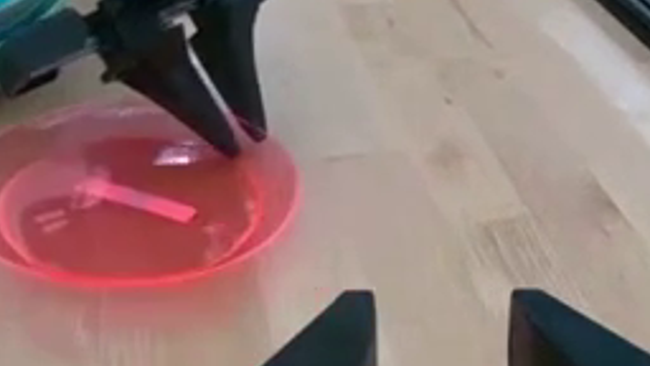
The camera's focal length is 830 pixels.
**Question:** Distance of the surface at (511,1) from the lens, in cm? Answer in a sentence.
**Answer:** Looking through the camera, the surface at (511,1) is about 63.1 centimetres away.

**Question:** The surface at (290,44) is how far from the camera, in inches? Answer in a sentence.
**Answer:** The surface at (290,44) has a depth from the camera of 21.7 inches.

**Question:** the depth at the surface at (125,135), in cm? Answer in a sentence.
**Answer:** The depth of the surface at (125,135) is 45.0 centimetres.

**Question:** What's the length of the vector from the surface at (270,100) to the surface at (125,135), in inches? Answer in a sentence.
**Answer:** The distance from the surface at (270,100) to the surface at (125,135) is 3.5 inches.

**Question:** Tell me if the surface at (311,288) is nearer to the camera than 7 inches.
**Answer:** no

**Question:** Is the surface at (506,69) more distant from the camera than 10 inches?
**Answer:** yes

